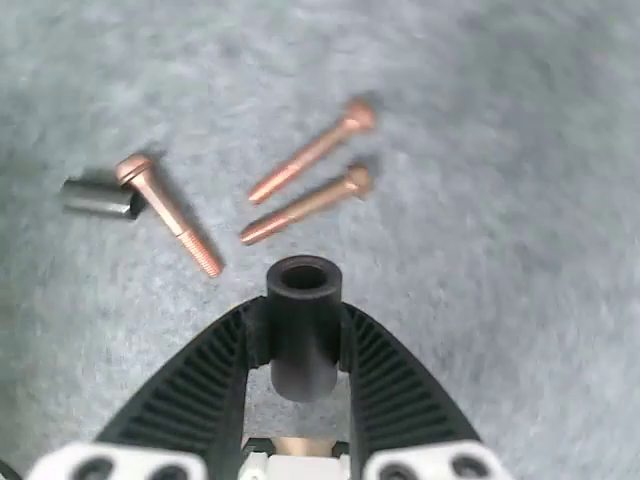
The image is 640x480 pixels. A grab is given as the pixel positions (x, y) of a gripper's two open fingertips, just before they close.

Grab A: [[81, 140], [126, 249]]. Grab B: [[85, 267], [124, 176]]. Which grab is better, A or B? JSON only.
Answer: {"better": "A", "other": "finger_hits_object"}

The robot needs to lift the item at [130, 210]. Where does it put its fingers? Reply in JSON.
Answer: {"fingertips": [[61, 179], [222, 236]]}

